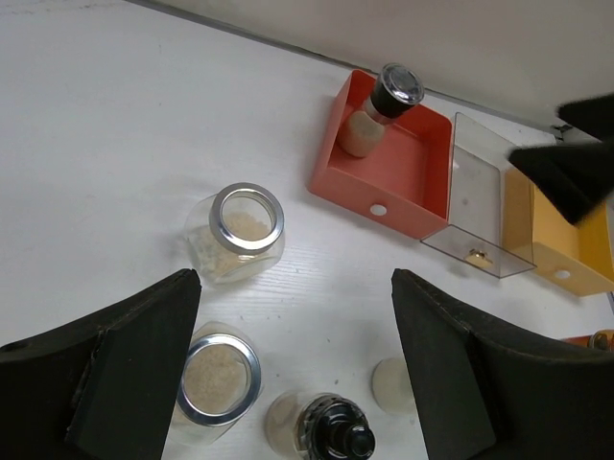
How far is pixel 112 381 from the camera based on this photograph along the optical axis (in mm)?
81

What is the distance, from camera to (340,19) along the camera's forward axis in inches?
22.18

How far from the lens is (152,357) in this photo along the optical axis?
0.102 meters

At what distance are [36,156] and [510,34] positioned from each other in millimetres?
695

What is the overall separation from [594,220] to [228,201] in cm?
68.1

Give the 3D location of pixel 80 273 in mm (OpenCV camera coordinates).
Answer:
(-224, 37, 363)

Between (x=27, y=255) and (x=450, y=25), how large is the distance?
25.30 inches

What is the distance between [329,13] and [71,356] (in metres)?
0.605

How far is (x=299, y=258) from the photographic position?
462 mm

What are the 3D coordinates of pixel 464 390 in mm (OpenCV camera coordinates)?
(35, 35, 83)

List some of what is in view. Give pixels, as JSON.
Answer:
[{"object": "upright squat glass jar", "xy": [246, 230]}]

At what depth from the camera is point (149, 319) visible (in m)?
0.100

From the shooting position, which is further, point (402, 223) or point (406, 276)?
point (402, 223)

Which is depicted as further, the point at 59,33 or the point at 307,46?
the point at 307,46

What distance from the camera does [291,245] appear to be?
0.463 metres

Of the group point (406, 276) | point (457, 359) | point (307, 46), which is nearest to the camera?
point (457, 359)

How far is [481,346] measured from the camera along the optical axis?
7.6 cm

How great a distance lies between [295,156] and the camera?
1.689ft
